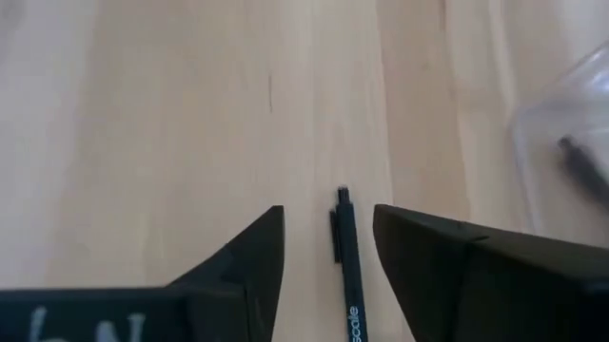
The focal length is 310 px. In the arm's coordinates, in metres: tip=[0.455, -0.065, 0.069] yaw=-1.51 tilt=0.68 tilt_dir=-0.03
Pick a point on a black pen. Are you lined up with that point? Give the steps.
Black pen: at (347, 276)
Going straight down, the gripper lands at: (311, 243)
Error right in the picture ≈ 0.020 m
Error up in the picture ≈ -0.018 m
Picture right, in the arm's axes = (cos(yaw), sin(yaw)) = (cos(-1.51), sin(-1.51)) = (0.061, -0.998)
Picture up, in the arm's axes = (-sin(yaw), cos(yaw)) = (0.998, 0.061)
Move = error right * picture right + error up * picture up = 0.020 * (0.061, -0.998) + (-0.018) * (0.998, 0.061) = (-0.017, -0.021) m
Target = tip + move = (0.455, -0.065) + (-0.017, -0.021) = (0.438, -0.086) m
Length of the move = sqrt((-0.017)^2 + (-0.021)^2) = 0.027 m
Lined up (within 0.02 m)? 0.027 >= 0.02, so no
